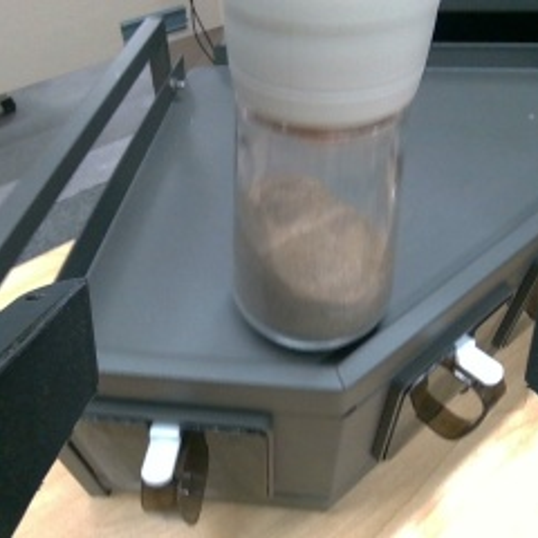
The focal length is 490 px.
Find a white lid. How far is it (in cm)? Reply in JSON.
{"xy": [326, 54], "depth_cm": 12.6}
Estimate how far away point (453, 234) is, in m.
0.24
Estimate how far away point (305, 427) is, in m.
0.18
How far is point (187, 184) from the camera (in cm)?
27.7
